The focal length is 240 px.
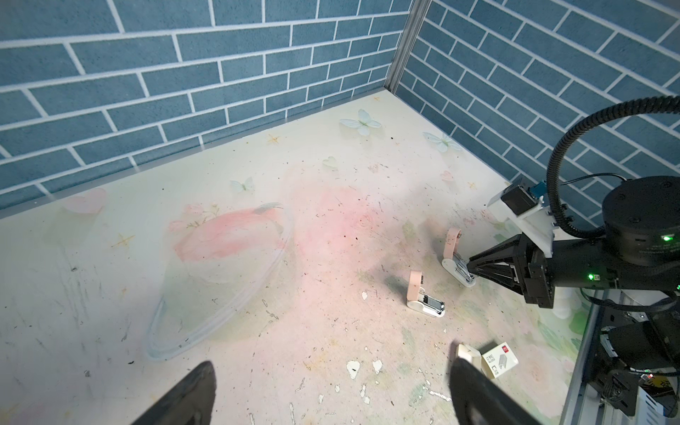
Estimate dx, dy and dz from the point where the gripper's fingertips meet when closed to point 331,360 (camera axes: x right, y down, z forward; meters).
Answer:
(0.002, 0.111, 0.230)

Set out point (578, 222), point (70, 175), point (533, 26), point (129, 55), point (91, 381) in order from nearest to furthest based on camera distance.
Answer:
point (91, 381), point (129, 55), point (70, 175), point (533, 26), point (578, 222)

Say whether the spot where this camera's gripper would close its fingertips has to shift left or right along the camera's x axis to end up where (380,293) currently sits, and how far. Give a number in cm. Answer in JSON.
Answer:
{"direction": "right", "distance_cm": 8.2}

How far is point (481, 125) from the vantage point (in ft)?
2.205

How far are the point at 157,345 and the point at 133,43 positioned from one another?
38.3 cm

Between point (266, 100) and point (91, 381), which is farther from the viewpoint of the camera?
point (266, 100)

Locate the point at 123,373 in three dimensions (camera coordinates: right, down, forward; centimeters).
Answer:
(-23.7, 15.1, 27.2)

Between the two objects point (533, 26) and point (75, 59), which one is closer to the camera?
point (75, 59)

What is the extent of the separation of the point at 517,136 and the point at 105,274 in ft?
2.945

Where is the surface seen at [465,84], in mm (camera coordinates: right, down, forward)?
(375, -382, 658)

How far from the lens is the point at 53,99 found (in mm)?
317

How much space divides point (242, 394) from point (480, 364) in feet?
1.102

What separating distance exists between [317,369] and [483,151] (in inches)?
28.24

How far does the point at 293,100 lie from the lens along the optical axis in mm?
590

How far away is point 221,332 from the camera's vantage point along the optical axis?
315 millimetres

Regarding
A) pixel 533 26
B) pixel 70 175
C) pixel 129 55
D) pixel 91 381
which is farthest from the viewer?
pixel 533 26

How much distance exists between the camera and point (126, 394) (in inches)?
10.38

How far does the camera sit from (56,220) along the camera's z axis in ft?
1.137

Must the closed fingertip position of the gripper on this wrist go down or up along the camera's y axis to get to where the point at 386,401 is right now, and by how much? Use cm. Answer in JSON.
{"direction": "down", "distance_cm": 15.6}

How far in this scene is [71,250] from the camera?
0.330 m

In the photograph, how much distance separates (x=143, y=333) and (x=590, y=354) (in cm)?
68.9

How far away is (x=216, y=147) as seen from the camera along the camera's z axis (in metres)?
0.484

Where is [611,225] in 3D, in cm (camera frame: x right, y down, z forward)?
(25.7, -0.7, 21.8)

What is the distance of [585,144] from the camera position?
538 mm

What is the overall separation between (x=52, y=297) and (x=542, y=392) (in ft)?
2.266

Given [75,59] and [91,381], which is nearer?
[91,381]

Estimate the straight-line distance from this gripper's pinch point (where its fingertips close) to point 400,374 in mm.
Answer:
291
